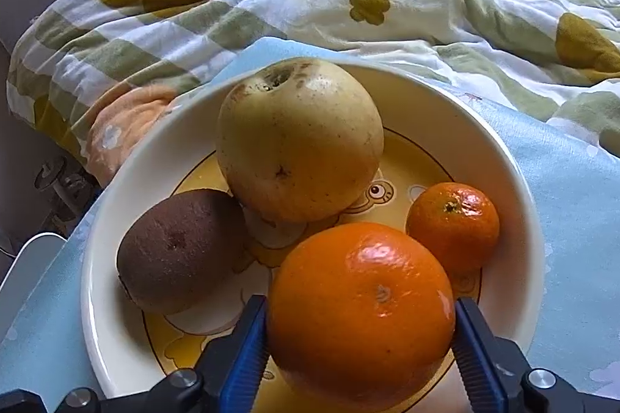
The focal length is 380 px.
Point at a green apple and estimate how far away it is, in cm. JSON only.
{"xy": [298, 139], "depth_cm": 13.0}
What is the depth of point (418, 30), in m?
0.52
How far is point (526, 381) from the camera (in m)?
0.07
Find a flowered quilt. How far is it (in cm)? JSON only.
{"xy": [495, 4], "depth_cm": 50.3}
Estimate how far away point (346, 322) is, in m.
0.09
